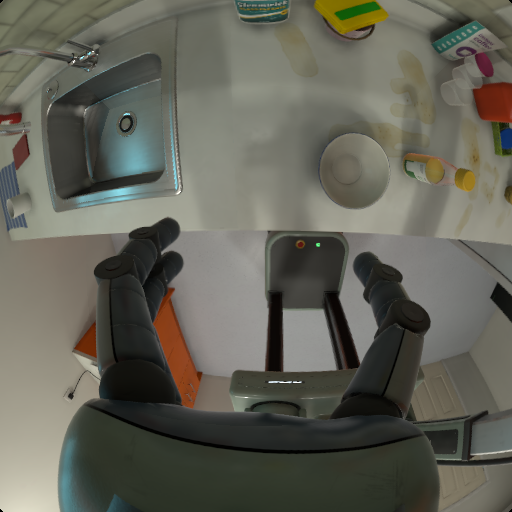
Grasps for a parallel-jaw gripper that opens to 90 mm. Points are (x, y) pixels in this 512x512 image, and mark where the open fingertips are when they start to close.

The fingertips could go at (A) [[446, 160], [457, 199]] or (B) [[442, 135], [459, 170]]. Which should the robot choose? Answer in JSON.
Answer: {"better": "A", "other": "finger_hits_object"}

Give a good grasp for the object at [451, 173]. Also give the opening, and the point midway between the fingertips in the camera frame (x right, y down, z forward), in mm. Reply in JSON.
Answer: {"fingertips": [[449, 159], [463, 194]], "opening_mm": 78, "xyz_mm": [346, -134, 240]}

